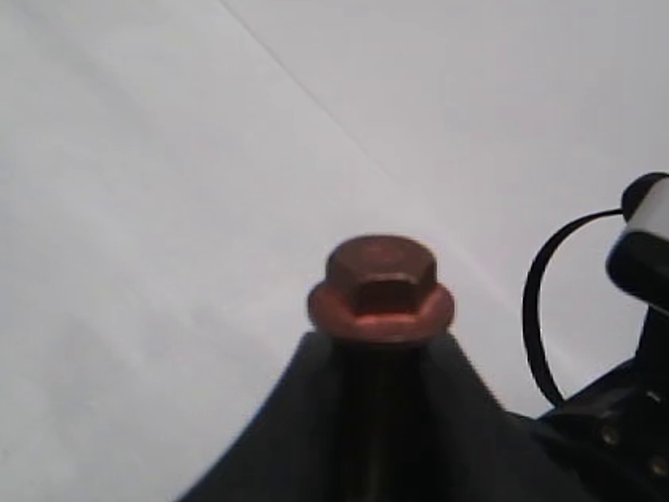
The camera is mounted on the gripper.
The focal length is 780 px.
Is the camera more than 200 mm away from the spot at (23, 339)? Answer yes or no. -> Yes.
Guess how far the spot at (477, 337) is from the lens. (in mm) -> About 649 mm.
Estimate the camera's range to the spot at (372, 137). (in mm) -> About 754 mm.
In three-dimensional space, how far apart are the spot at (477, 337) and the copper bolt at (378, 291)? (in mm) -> About 565 mm.
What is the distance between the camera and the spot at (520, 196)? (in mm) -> About 703 mm.
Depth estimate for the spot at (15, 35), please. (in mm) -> About 519 mm.
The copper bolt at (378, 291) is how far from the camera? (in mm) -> About 100 mm.
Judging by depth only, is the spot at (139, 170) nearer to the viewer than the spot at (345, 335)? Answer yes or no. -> No.
